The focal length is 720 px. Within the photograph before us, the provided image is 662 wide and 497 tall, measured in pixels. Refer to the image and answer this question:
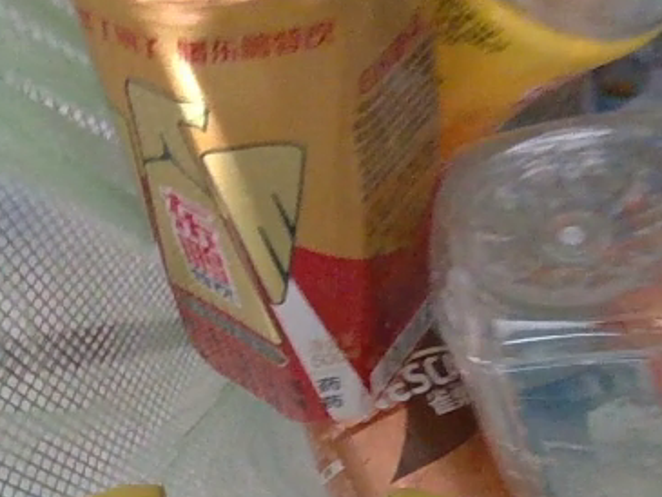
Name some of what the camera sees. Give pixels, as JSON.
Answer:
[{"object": "clear bottle", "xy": [593, 336]}, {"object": "gold-labelled bottle", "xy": [249, 100]}]

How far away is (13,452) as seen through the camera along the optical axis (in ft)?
0.562

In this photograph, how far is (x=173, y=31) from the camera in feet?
0.353

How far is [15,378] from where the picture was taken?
0.568 feet

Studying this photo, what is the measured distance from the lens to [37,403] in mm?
180
